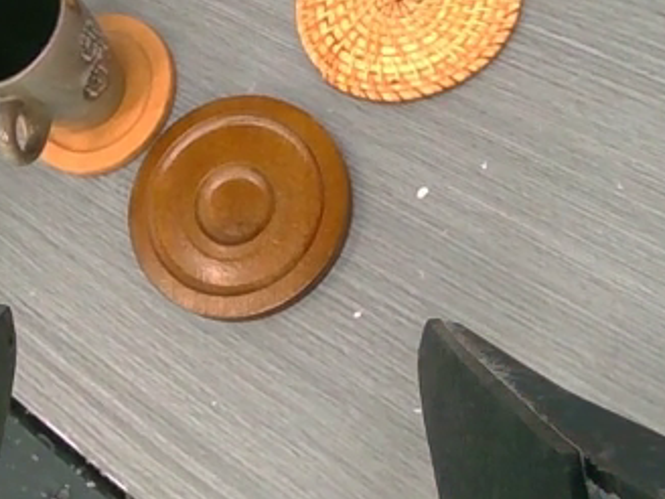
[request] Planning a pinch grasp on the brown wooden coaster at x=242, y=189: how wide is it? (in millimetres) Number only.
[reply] 108
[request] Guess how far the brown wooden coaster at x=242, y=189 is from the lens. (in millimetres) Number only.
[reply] 418
